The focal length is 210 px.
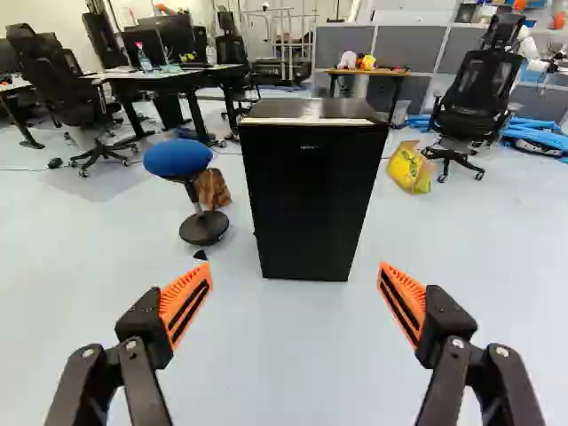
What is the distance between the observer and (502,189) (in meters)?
1.784

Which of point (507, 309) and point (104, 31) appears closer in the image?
point (507, 309)

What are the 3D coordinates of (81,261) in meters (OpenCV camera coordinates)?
(-1.248, 0.240, 1.224)

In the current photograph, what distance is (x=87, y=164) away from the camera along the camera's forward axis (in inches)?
81.51

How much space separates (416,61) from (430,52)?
0.168 m

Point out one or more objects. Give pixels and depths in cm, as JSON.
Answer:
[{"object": "black office chair", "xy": [475, 83], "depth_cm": 153.5}, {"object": "black fridge", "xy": [311, 200], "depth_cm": 78.7}, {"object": "brown bag", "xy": [212, 188], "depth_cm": 149.0}, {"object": "blue-topped stool", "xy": [178, 157], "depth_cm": 95.5}, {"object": "yellow bag", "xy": [411, 167], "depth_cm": 172.3}]

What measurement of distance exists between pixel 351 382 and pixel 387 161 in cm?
200.6

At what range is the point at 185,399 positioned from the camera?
0.737m

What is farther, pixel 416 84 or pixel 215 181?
pixel 416 84

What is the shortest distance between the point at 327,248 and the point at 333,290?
0.842ft

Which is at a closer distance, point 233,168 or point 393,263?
point 393,263

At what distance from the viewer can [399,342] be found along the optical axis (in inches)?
34.69

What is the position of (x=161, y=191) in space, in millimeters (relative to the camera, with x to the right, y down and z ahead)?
(-1121, -252, 1796)

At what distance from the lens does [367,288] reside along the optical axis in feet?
3.491

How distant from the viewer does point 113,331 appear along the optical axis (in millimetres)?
922

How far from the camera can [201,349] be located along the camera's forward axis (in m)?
0.864

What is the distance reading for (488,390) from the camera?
0.098 metres

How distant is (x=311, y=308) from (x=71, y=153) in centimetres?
328.1
